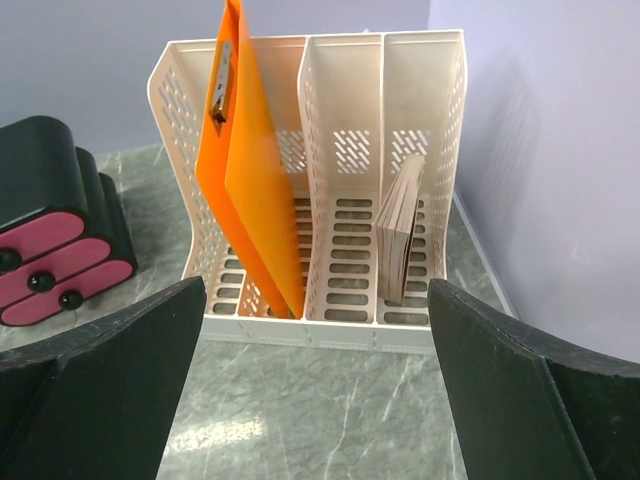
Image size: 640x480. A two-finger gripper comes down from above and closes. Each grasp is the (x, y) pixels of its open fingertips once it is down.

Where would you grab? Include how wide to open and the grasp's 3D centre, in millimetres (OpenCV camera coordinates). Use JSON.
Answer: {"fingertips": [[375, 210], [424, 216]], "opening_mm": 55, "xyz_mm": [79, -27, 434]}

